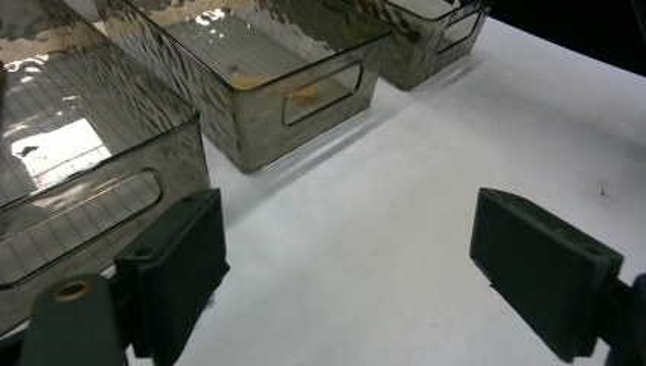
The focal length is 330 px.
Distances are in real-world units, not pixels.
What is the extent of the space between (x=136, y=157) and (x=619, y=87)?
527 millimetres

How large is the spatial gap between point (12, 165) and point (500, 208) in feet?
1.012

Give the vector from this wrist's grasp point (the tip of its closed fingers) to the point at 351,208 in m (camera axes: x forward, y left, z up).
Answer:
(0.132, -0.011, -0.011)

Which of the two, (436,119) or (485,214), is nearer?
(485,214)

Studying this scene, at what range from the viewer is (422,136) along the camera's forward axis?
1.007ft

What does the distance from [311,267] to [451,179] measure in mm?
143

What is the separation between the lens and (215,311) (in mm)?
188

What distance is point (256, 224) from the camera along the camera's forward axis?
22.8cm

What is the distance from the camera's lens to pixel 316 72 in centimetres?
23.1

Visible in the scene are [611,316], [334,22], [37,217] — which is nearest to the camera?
[611,316]

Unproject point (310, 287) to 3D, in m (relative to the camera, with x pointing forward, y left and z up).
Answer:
(0.204, 0.008, -0.064)

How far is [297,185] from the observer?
25.5cm

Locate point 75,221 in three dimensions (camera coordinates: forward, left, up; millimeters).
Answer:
(212, 160, -25)

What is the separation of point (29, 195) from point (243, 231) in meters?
0.114

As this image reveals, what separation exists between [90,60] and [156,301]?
0.300m

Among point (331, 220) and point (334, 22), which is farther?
point (334, 22)

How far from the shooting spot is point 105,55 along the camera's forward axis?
23.9 cm

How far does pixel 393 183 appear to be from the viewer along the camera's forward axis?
26.5cm

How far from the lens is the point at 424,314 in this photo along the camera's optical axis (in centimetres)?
20.0

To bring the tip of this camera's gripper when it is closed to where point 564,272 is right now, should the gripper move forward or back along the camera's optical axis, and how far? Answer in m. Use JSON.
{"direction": "back", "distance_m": 0.047}

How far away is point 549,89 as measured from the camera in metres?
0.383

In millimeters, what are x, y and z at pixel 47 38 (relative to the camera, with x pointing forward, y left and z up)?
(316, 265, 139)

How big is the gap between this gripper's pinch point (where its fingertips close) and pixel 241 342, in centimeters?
11.7

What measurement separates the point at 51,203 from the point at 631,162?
0.448m

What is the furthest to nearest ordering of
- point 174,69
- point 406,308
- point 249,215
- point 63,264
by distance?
point 174,69, point 249,215, point 406,308, point 63,264

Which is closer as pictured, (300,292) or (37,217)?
(37,217)

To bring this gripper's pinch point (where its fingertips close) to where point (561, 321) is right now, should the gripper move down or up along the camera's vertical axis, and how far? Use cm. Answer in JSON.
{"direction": "down", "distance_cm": 2.1}
